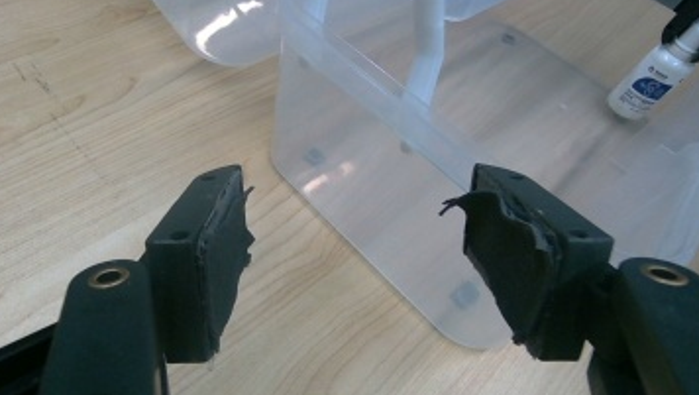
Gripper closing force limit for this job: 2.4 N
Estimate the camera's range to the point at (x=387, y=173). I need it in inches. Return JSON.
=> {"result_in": 7.5}
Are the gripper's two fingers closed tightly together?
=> No, there is a wide gap between them.
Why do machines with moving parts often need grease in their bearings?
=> Grease reduces friction and wear between the moving parts.
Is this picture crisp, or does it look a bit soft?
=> It looks a bit soft, with little fine detail.
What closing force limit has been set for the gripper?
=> The closing force limit is 2.4 N.
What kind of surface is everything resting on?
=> A light wood-grain surface.
